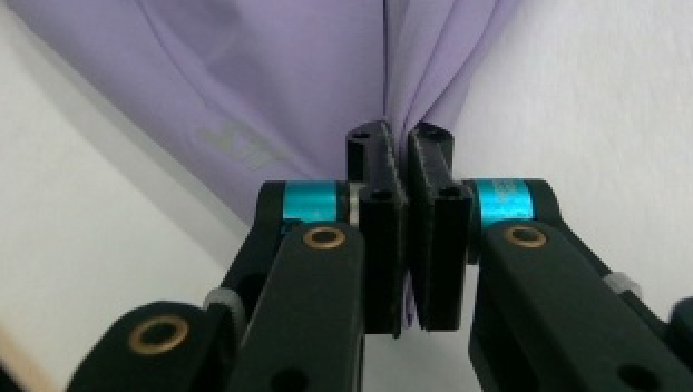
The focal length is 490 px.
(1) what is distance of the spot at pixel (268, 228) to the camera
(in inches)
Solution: 3.1 in.
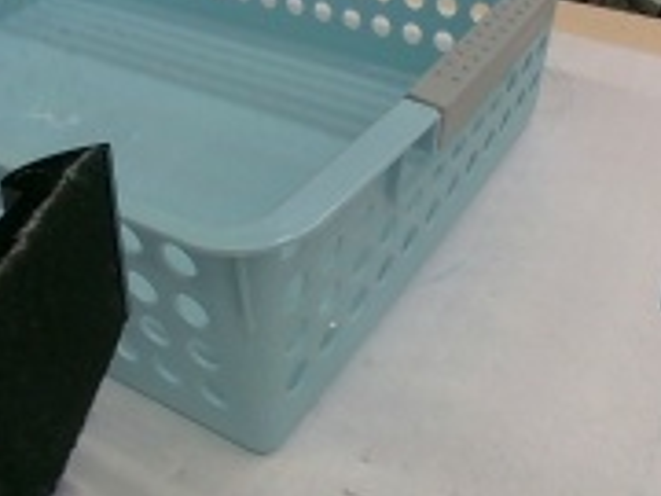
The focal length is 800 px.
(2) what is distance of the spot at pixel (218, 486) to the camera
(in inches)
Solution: 8.1 in.
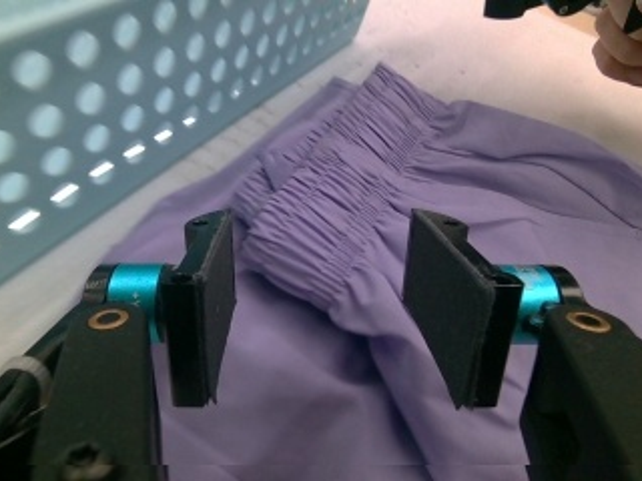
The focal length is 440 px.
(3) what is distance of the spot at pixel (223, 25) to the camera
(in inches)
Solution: 6.1 in.
